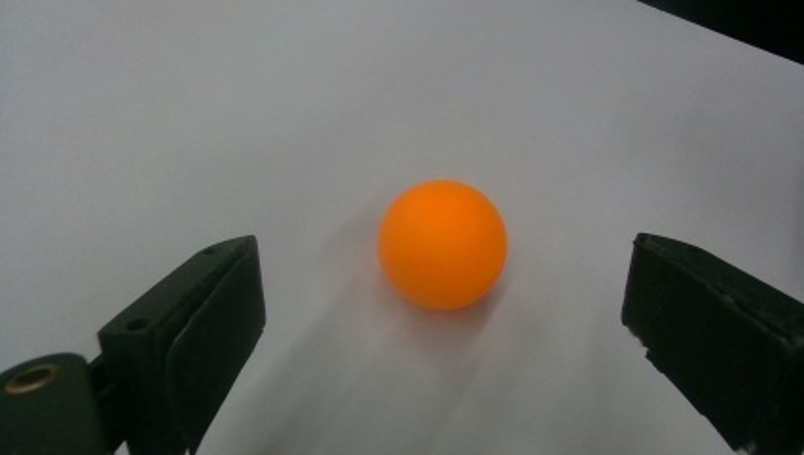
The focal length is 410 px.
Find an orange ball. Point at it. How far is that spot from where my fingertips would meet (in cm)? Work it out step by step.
Where the fingertips would meet: pixel (437, 254), depth ≈ 11.4 cm
Orange ball: pixel (442, 243), depth ≈ 11.3 cm
Ahead = object depth - fingertip depth = 11.3 - 11.4 = -0.1 cm
Right of the fingertips ≈ 0.2 cm
Down from the fingertips ≈ -0.3 cm
Total distance = √(ahead² + right² + down²) = √((-0.1)² + 0.2² + (-0.3)²) = 0.4 cm
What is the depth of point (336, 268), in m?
0.143
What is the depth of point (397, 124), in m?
0.192
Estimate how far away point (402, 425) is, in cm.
11.6
